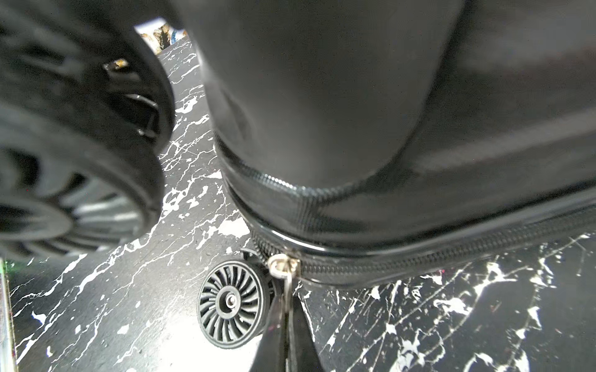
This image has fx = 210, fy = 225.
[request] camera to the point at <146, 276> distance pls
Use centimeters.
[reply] Approximately 20.7 cm
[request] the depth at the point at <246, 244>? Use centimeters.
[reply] Approximately 20.6 cm
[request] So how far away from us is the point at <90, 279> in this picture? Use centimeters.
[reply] Approximately 21.6 cm
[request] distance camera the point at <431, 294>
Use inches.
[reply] Approximately 6.3 in
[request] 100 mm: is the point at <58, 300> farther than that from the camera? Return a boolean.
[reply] True
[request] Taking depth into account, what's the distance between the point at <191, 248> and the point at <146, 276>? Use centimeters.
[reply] Approximately 4.8 cm
